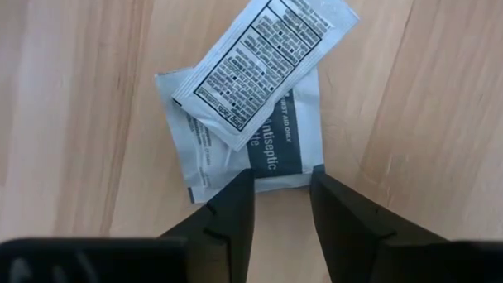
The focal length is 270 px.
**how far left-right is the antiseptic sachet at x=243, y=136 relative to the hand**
Left: 17 mm

